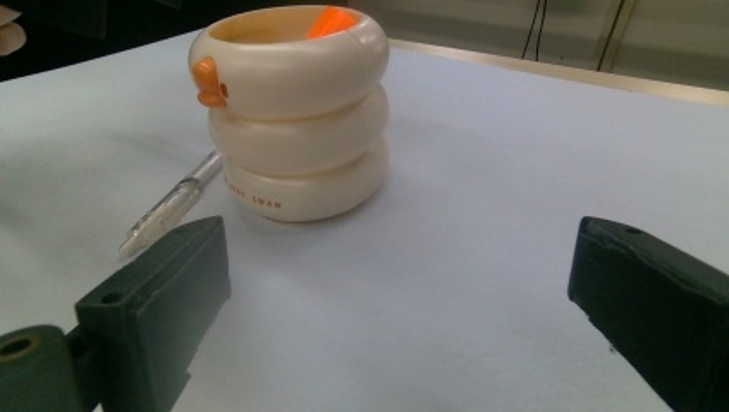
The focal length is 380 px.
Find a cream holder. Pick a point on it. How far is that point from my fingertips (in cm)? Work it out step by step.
Where the fingertips would meet: pixel (393, 227), depth ≈ 11.2 cm
Cream holder: pixel (293, 91), depth ≈ 16.4 cm
Ahead = object depth - fingertip depth = 16.4 - 11.2 = 5.2 cm
Right of the fingertips ≈ -4.0 cm
Down from the fingertips ≈ -5.6 cm
Total distance = √(ahead² + right² + down²) = √(5.2² + (-4.0)² + (-5.6)²) = 8.6 cm
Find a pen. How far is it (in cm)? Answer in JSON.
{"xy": [162, 217], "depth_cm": 21.5}
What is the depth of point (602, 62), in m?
1.235
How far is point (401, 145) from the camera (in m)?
0.282
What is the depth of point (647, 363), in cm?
6.7
